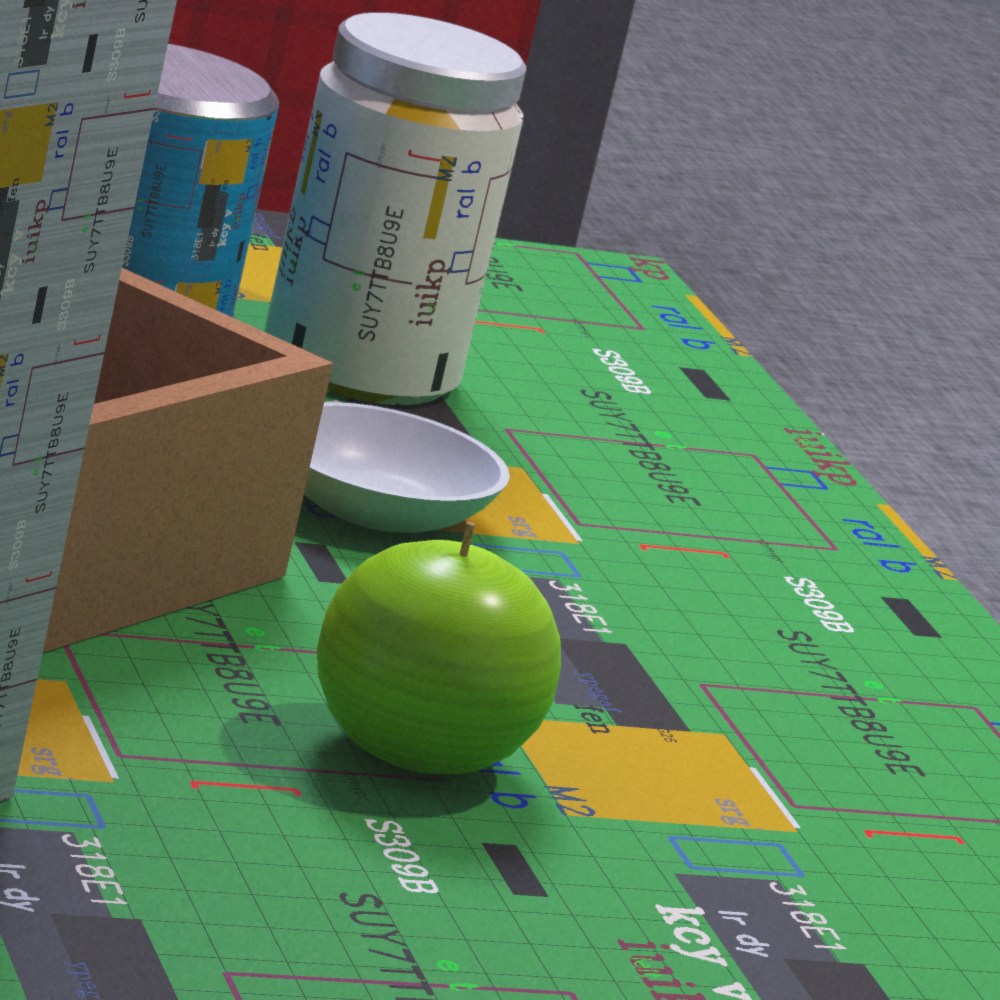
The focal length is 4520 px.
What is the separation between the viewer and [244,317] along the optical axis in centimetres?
170.6

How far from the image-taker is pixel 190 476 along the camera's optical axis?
140.1 centimetres

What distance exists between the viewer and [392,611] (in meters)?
1.319

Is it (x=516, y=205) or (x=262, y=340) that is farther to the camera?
(x=516, y=205)

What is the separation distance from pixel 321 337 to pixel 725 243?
3.628 m

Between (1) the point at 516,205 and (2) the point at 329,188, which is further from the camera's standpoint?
(1) the point at 516,205

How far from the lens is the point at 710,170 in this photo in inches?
217.29

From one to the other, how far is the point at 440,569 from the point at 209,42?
0.770 meters

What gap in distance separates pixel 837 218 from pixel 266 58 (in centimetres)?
342.3

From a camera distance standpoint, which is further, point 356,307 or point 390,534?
point 356,307

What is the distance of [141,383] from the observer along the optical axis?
1477 millimetres

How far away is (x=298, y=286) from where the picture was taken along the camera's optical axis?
5.384 feet

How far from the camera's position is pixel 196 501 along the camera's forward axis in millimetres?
1409

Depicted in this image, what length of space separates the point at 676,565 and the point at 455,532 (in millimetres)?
79

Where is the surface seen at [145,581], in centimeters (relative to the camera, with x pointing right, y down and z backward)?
(-11.0, 2.5, -140.2)

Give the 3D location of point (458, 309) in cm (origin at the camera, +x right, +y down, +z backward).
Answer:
(-1.5, -6.9, -164.4)

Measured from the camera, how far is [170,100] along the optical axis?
1558 millimetres

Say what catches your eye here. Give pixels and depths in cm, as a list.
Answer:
- bowl [399, 470]: 157.0 cm
